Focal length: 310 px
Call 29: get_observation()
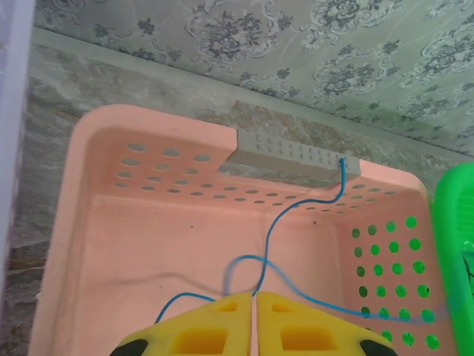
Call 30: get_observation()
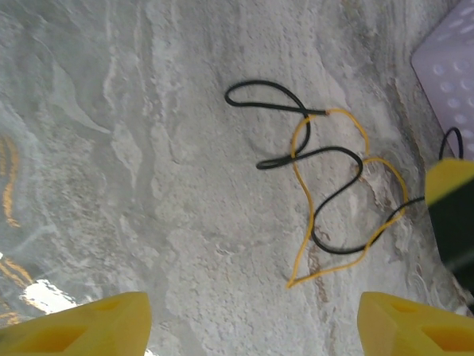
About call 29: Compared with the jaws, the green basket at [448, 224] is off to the right.
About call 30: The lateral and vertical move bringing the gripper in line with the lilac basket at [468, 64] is 13.6cm to the right and 6.0cm up.
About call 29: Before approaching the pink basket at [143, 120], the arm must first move 4.4cm to the left and 4.4cm up.
